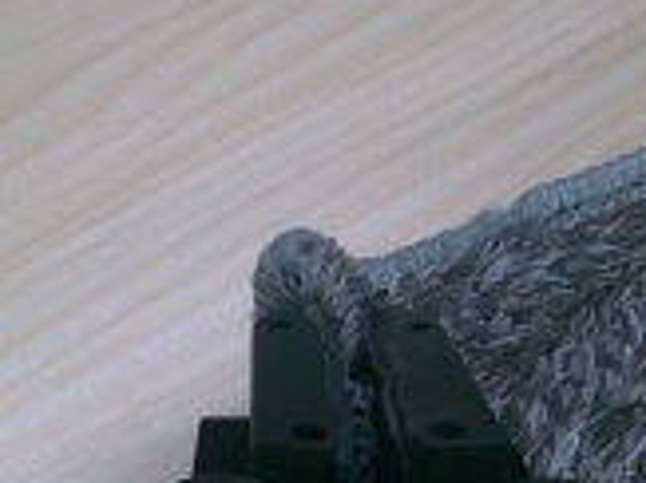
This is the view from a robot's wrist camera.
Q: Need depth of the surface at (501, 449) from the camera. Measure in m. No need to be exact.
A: 0.08
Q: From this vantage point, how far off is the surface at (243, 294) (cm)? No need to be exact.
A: 19
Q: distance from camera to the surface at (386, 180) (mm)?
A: 219
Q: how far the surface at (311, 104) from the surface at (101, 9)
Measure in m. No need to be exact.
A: 0.07
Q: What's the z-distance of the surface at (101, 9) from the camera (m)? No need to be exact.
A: 0.25
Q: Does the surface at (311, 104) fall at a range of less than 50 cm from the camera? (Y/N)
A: Y
